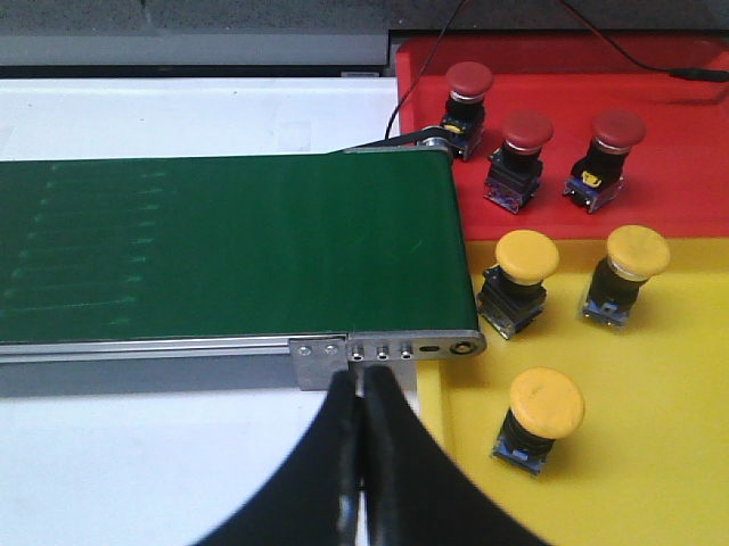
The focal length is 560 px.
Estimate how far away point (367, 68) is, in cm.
58.2
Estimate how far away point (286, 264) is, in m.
0.349
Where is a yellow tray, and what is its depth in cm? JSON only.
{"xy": [639, 477], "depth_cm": 33.5}
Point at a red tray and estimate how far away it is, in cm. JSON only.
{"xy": [563, 76], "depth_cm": 56.6}
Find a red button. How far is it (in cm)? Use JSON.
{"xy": [469, 79], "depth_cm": 44.4}
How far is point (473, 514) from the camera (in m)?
0.066
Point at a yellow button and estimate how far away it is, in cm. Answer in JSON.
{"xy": [548, 403], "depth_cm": 28.6}
